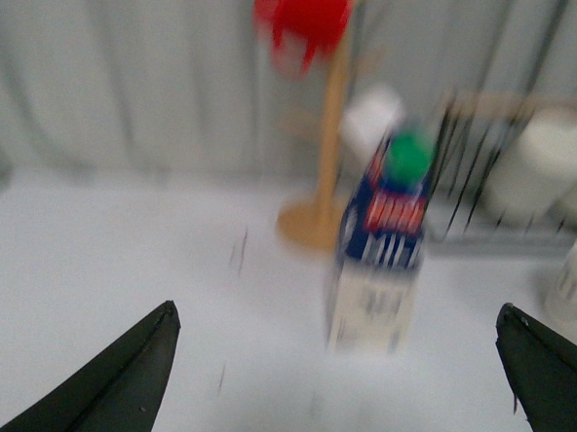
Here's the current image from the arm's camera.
- excess range of point (118,159) relative to point (575,369): 52.9 centimetres
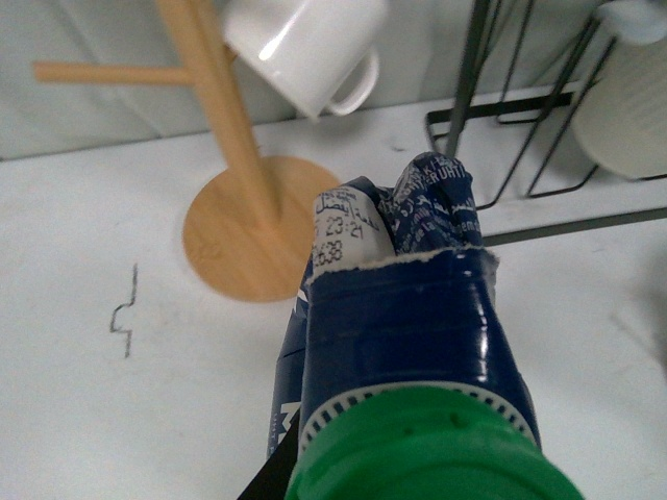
- excess range of point (109,296) relative to point (235,458): 6.0 centimetres
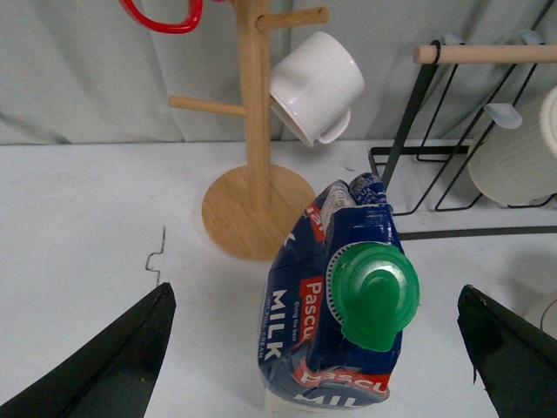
- excess range of point (496,79) relative to point (231,350): 5.2 centimetres
